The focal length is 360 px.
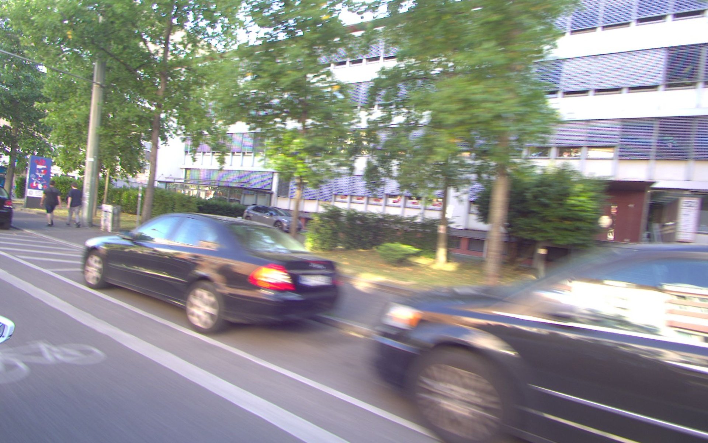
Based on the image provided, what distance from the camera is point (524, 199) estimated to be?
45.0 feet

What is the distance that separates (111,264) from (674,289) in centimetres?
726

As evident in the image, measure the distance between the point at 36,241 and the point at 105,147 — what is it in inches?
203

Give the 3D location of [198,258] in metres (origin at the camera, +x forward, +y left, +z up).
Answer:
(4.71, 2.04, -0.34)

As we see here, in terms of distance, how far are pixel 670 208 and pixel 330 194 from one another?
19.8m

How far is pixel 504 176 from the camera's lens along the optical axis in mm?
8128

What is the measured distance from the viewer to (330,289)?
5.15 meters

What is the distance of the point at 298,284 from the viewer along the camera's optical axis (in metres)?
4.59

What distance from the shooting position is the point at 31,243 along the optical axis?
34.0 feet

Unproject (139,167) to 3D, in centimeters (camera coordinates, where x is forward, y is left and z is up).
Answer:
(2322, 1377, 392)

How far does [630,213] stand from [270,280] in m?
20.6

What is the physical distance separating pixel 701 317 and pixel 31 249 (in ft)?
43.6

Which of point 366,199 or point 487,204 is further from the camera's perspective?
point 366,199

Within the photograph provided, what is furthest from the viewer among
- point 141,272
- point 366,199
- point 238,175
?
point 238,175

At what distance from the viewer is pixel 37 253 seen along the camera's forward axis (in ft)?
29.3

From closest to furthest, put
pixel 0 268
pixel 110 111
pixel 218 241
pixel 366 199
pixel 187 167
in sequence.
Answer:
1. pixel 218 241
2. pixel 0 268
3. pixel 110 111
4. pixel 366 199
5. pixel 187 167

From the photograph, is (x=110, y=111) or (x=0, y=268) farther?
(x=110, y=111)

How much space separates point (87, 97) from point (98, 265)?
1351 cm

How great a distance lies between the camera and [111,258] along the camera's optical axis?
18.8 feet

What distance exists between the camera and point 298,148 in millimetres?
10281

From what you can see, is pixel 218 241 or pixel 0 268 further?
pixel 0 268

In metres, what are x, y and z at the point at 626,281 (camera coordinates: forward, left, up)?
(2.43, -1.80, -0.32)

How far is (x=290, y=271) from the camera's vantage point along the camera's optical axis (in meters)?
4.42
